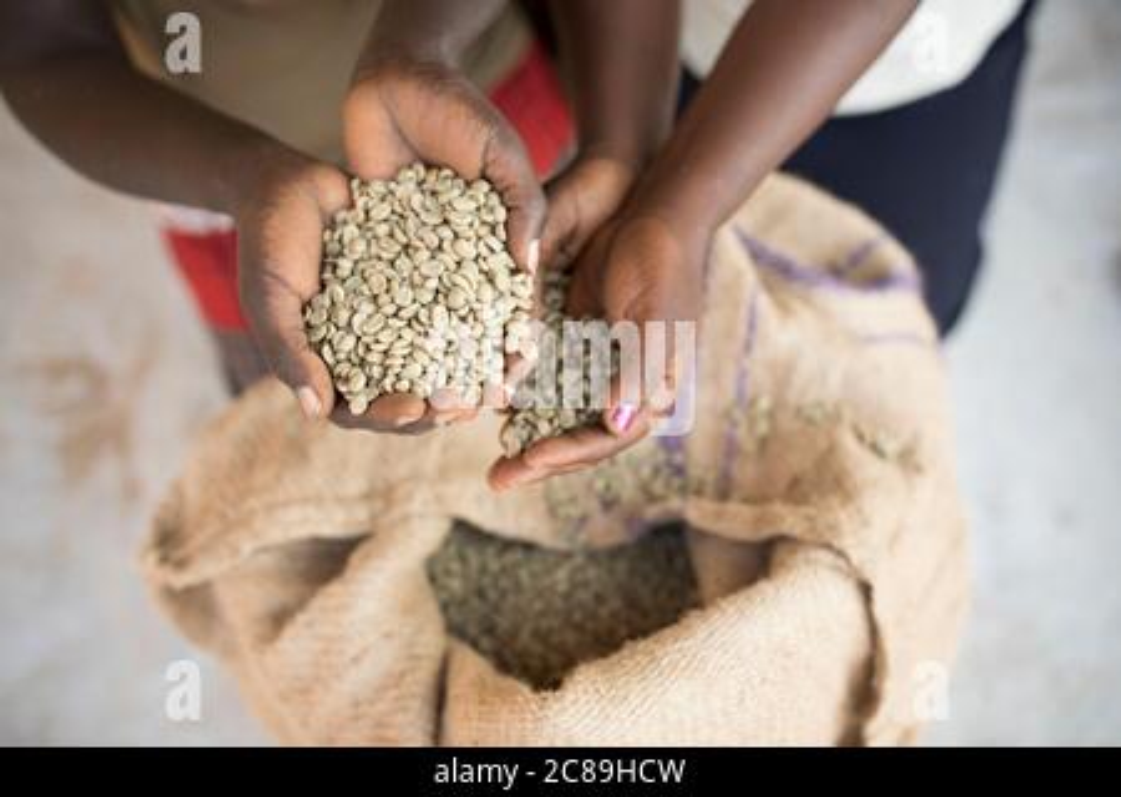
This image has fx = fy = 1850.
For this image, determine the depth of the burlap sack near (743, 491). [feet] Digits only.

4.5

